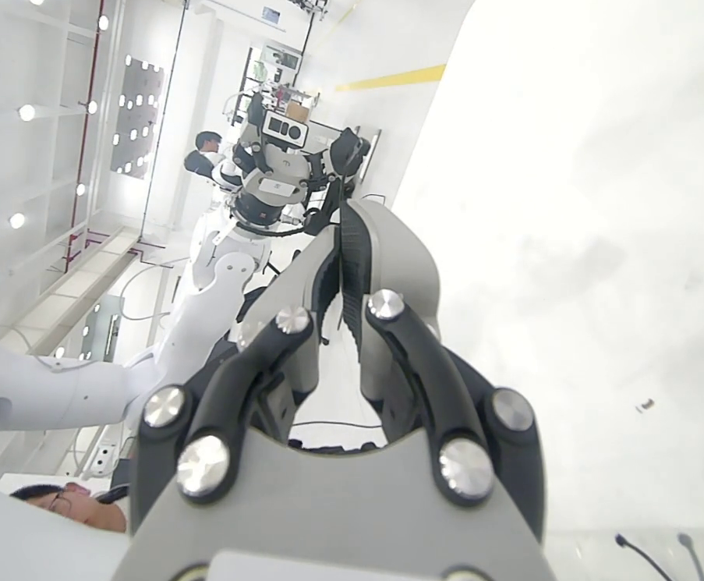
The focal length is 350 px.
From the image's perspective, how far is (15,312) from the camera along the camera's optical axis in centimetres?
568.0

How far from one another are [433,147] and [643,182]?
1.084ft

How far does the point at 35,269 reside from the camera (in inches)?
226.49

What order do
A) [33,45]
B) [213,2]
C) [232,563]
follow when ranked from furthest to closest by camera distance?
1. [213,2]
2. [33,45]
3. [232,563]

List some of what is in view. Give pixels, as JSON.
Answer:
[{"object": "clear sheet", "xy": [590, 553]}]

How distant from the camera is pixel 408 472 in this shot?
6.5 cm

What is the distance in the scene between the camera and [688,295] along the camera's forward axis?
221mm

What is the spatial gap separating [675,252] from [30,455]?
712.5cm

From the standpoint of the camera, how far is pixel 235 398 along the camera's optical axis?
0.241 ft

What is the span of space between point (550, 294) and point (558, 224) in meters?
0.06

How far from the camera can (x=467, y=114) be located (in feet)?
1.50

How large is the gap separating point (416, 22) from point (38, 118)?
5631mm

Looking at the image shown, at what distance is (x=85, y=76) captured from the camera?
5.10 metres

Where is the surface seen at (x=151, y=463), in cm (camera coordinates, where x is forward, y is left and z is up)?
(6.8, 3.6, -2.9)

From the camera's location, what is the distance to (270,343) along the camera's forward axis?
83 mm

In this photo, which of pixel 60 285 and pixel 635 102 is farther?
pixel 60 285

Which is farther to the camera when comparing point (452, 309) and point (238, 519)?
point (452, 309)

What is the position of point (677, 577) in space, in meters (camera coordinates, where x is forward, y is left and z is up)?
(0.218, -0.168, -0.142)
